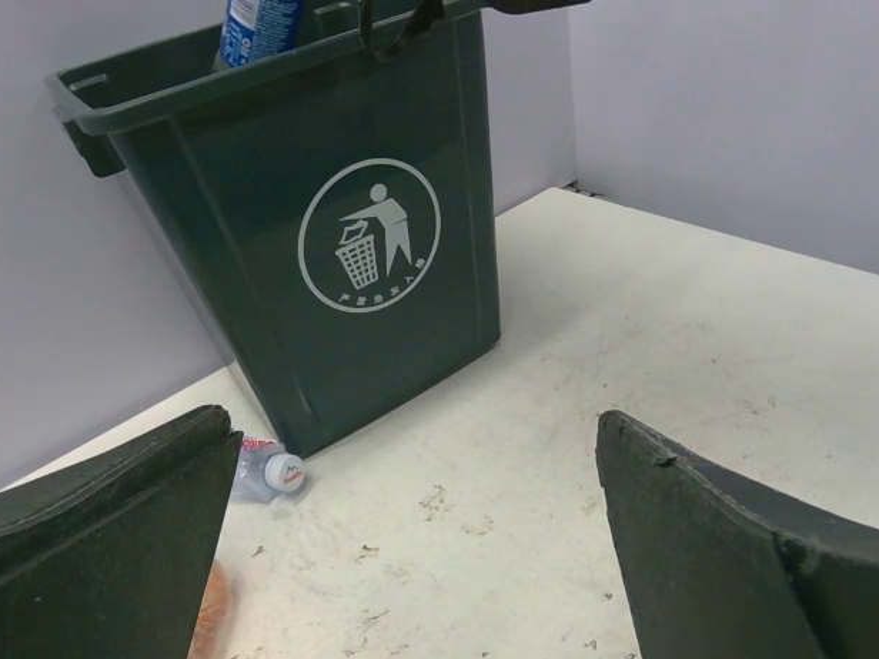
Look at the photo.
Query: fingertips—the bin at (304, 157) distance? I need it in metres.
Result: Estimated at 0.334 m.
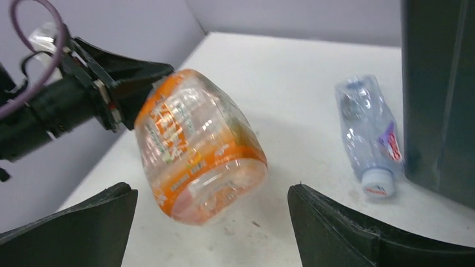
Query: fingertips—the bottle at (202, 155) distance? I need it in metres.
Result: Estimated at 0.088 m.
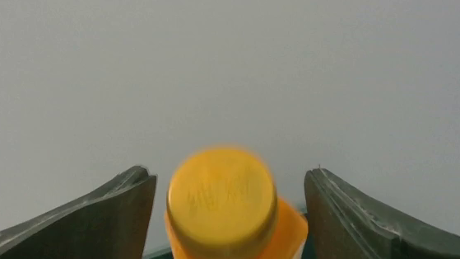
Query: fingertips—the bottle at (236, 229) distance? I need it in metres.
Result: Estimated at 0.028 m.
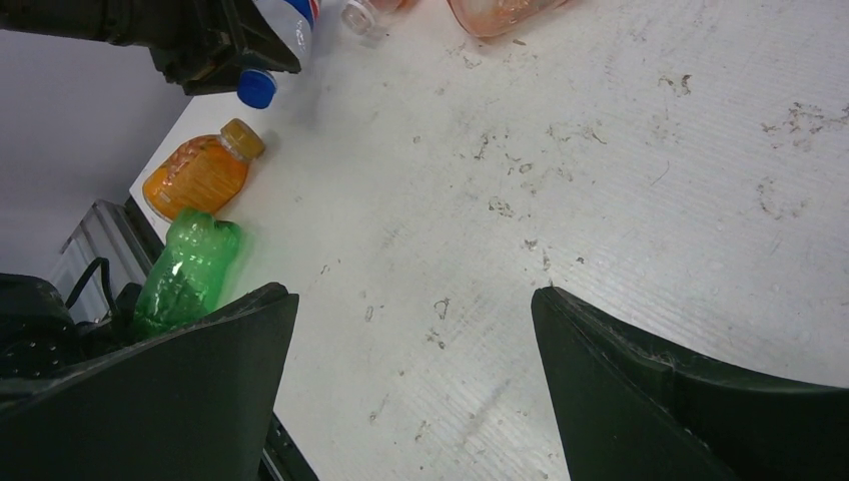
Query: fingertips—the blue-capped bottle at (260, 89) distance? I need it in metres.
Result: Estimated at 0.313 m.
